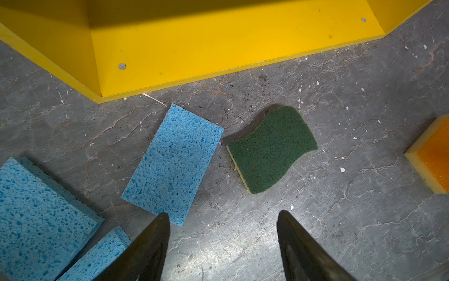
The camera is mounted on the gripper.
| point-to-point distance the dark-green sponge near column 271, row 148–the pitted light-blue sponge near column 173, row 163 | 12 cm |
| true width of the dark-green sponge near column 271, row 148 | 8 cm |
| true length of the dark-green sponge near column 271, row 148 | 11 cm |
